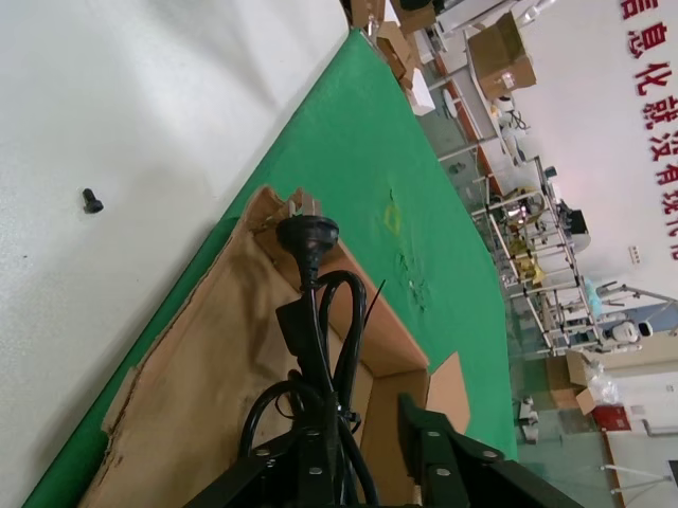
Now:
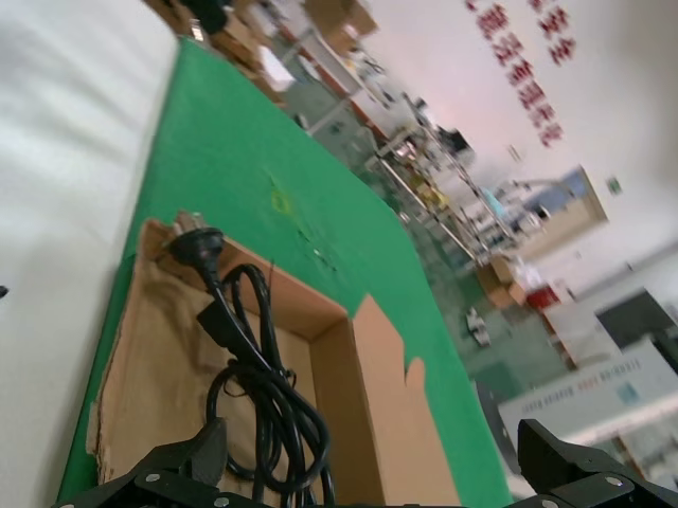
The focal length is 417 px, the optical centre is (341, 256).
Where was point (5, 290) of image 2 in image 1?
[101, 206]
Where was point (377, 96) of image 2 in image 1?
[510, 150]
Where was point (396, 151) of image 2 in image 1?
[507, 211]
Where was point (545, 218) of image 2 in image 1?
[645, 335]
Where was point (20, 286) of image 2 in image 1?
[116, 207]
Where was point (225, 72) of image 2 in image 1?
[382, 73]
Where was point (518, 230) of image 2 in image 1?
[610, 335]
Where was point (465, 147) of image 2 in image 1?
[583, 231]
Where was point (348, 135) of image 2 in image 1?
[465, 179]
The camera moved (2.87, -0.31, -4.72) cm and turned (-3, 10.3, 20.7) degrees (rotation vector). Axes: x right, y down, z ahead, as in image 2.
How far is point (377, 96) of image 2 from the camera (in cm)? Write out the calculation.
Same point in image 1: (510, 150)
Lens distortion: small
Corrected for the turn = (510, 150) rotated by (3, -10.3, -20.7) degrees = (382, 94)
Parallax in x = 382 - 377 = 5 px, too small to triangulate
Depth ≈ 287.3 cm
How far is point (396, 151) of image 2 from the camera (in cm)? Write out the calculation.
Same point in image 1: (507, 211)
Lens distortion: small
Corrected for the turn = (507, 211) rotated by (3, -10.3, -20.7) degrees = (399, 151)
Parallax in x = 399 - 396 = 3 px, too small to triangulate
Depth ≈ 490.9 cm
